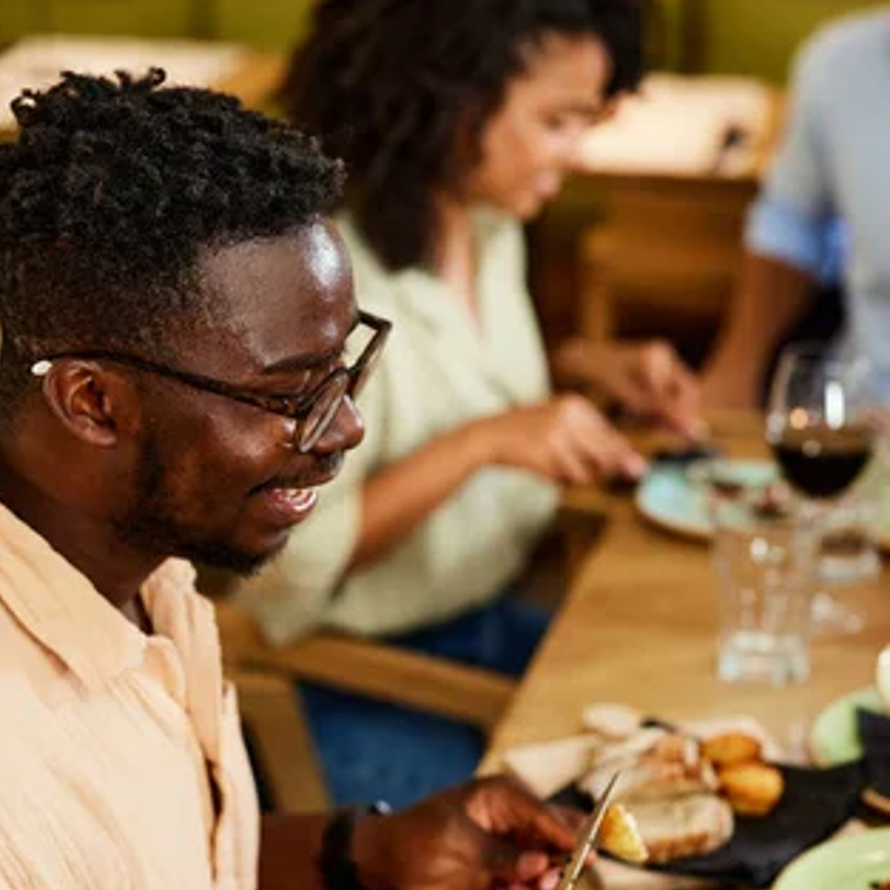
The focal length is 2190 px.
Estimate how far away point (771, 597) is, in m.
1.917
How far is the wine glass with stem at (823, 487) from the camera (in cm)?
220.1
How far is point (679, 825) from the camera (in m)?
1.588
